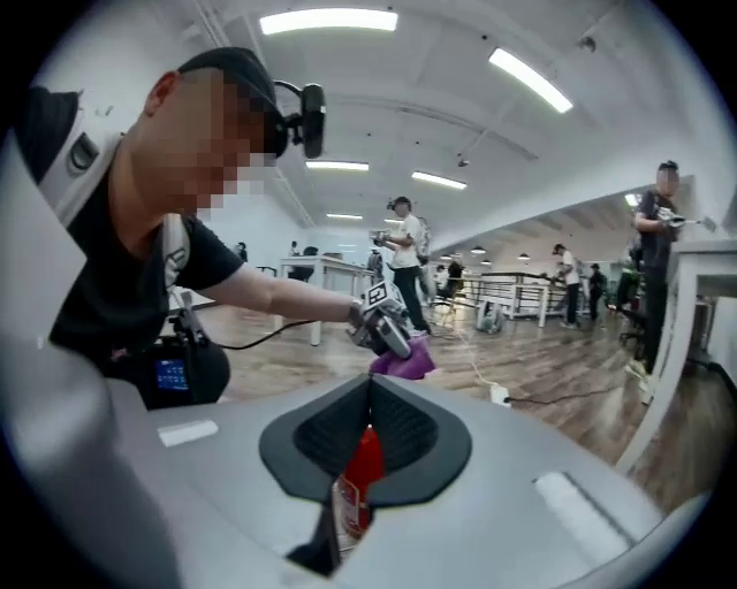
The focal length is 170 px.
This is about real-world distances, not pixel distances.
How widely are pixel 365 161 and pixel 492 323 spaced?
4382mm

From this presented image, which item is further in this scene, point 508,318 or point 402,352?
point 508,318

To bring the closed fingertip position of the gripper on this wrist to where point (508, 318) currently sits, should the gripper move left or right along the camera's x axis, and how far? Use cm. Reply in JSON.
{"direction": "right", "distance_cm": 282.5}

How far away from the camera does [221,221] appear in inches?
87.60

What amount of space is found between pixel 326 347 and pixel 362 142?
159.02 inches

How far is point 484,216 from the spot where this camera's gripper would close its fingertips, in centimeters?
537.3

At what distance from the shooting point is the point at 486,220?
3.993 meters

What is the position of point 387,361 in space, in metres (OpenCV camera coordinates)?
(0.029, 0.138, 0.322)

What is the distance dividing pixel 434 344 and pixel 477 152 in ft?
12.745

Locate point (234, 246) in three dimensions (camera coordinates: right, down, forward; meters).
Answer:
(-2.507, -0.794, 2.644)

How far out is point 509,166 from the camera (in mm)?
2724

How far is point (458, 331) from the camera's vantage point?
2.076 metres

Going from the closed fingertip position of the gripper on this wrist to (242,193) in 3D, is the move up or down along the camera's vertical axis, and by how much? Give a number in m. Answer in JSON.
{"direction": "up", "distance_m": 1.849}

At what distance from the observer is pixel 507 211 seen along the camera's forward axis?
328.5 centimetres

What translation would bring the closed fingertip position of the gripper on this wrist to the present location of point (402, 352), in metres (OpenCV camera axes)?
(0.062, 0.060, 0.199)

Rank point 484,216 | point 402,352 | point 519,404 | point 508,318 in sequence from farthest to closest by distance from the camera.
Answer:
point 484,216, point 508,318, point 519,404, point 402,352

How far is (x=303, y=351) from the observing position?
49.08 inches

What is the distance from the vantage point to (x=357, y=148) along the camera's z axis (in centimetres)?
330.9

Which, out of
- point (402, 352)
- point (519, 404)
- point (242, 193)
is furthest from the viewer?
point (242, 193)

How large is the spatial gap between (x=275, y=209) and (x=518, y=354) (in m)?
5.280

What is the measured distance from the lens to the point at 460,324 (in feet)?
8.034

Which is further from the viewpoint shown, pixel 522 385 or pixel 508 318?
pixel 508 318

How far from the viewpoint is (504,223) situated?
3.392 metres

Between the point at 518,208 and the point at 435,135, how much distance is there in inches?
92.35

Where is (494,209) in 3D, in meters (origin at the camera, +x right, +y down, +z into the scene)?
(3.082, -2.034, 3.653)

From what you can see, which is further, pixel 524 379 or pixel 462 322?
pixel 462 322

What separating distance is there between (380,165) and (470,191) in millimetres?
2530
